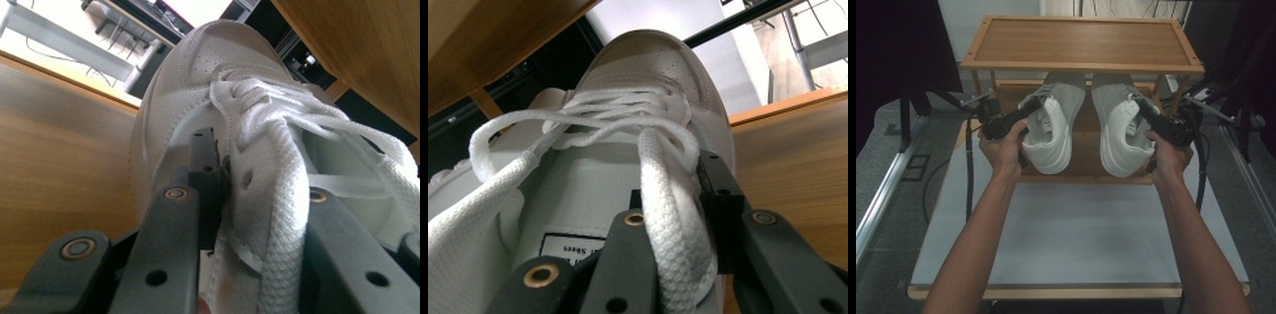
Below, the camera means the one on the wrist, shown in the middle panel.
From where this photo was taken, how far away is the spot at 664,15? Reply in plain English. The spot at 664,15 lies at roughly 58.8 in from the camera.
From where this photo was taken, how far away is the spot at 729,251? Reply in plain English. The spot at 729,251 lies at roughly 3.1 in from the camera.
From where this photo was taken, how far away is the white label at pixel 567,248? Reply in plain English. The white label at pixel 567,248 lies at roughly 4.2 in from the camera.
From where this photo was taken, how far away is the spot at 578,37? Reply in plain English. The spot at 578,37 lies at roughly 67.0 in from the camera.
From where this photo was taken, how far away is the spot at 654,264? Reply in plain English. The spot at 654,264 lies at roughly 2.4 in from the camera.
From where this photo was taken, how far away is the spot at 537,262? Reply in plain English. The spot at 537,262 lies at roughly 2.4 in from the camera.
